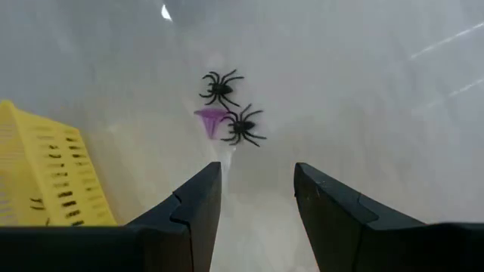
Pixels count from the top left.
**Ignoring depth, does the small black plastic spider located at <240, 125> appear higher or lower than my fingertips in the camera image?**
The small black plastic spider located at <240, 125> is higher in the camera image.

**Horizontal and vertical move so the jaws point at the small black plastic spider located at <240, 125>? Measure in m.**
I'd say 0.010 m to the left and 0.001 m up.

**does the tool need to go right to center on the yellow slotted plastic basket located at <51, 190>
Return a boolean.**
false

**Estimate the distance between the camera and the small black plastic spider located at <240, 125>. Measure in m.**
Approximately 0.175 m.

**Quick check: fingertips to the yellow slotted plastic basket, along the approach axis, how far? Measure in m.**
0.038 m in the pointing direction.

